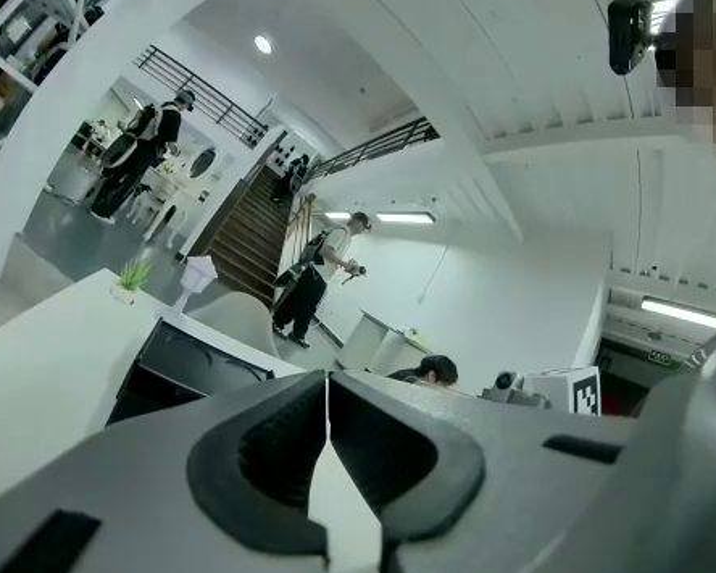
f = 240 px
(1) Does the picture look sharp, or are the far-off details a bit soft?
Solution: Far-off details are a bit soft
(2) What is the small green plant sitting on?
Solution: A white tabletop
(3) Estimate how far from the lens the spot at (384, 52) is.
Solution: ~1.24 metres
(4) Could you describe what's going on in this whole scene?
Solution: A gripper's grey and black jaws fill the foreground of a tilted, wide-angle view of a bright white indoor space. Several people are around, including two standing with backpacks and caps and holding something in their hands. There is also a dark staircase, black railings, a white table and ceiling lights.
(5) Checking: how far is the box at (189, 359) from my camera right now?
Solution: ~0.32 metres
(6) Which sits in front relative to the camera, the spot at (195, 129) or the spot at (523, 339)?
Solution: the spot at (523, 339)
